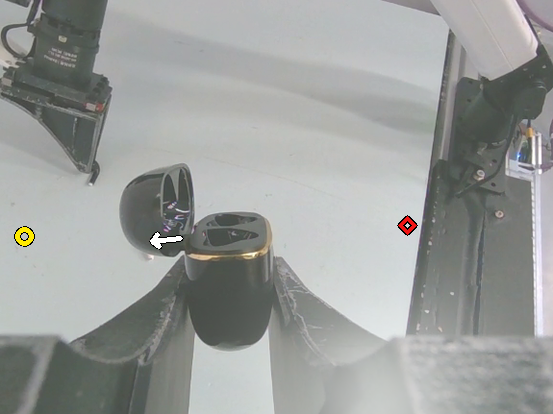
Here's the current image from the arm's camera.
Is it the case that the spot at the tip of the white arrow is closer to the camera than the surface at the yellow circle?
yes
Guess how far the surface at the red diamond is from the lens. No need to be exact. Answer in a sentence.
The photo places the surface at the red diamond at a depth of 20 inches.
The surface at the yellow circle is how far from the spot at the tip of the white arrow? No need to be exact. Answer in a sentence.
The segment joining the spot at the tip of the white arrow and the surface at the yellow circle has a length of 16 inches.
